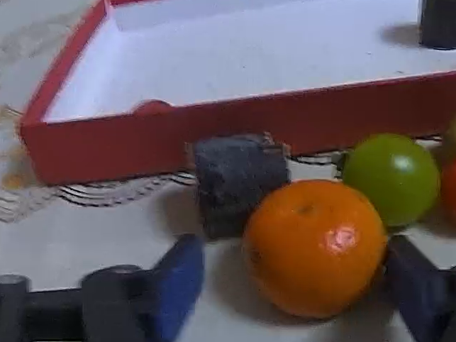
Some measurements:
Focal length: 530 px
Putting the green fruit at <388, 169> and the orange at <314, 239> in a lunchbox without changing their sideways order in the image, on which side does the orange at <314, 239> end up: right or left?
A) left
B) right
A
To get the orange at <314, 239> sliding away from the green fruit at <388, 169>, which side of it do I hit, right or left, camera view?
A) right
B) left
A
